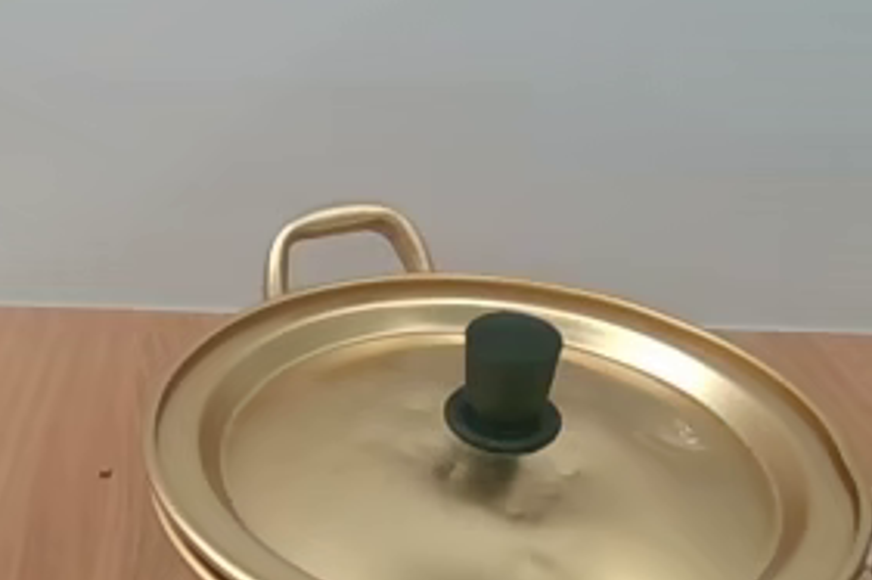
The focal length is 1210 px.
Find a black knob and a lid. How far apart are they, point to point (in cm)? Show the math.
Black knob: pixel (501, 410), depth: about 28.0 cm
Lid: pixel (501, 476), depth: about 27.4 cm
Difference across the image: about 1.5 cm
Depth difference = 28.0 - 27.4 = 0.6 cm
Total distance = sqrt(difference across the image^2 + depth difference^2) = sqrt(1.5^2 + 0.6^2) = 1.6 cm
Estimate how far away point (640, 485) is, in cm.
28.0
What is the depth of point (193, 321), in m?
0.491
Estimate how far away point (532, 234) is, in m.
0.489
